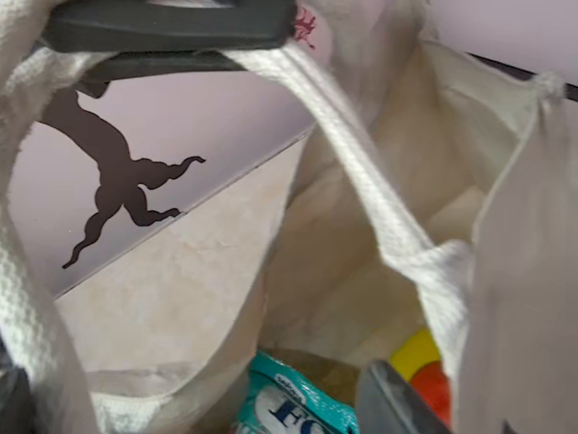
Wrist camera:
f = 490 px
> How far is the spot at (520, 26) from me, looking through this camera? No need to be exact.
Roughly 682 mm.
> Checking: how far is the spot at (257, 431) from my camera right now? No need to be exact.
Roughly 321 mm.
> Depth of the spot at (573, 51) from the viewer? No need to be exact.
Roughly 649 mm.
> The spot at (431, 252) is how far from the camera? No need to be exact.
Roughly 150 mm.
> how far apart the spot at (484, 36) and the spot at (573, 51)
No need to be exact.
Roughly 122 mm.
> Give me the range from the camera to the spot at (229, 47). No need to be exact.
Roughly 140 mm.
